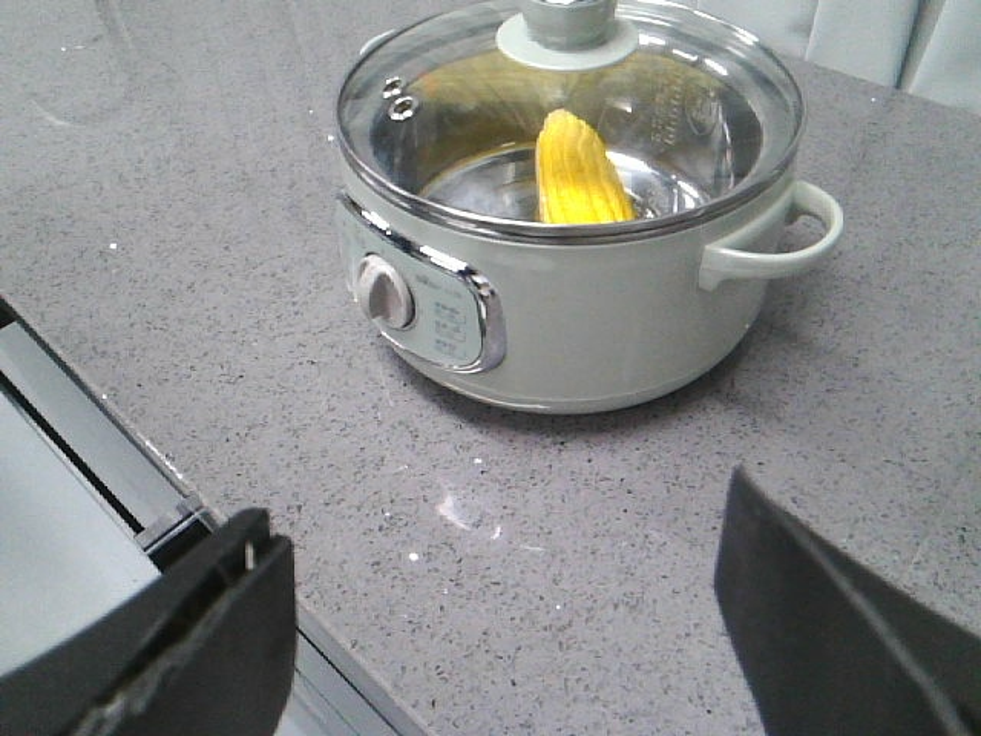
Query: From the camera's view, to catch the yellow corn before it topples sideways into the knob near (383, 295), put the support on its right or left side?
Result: Left
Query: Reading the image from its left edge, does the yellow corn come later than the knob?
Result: Yes
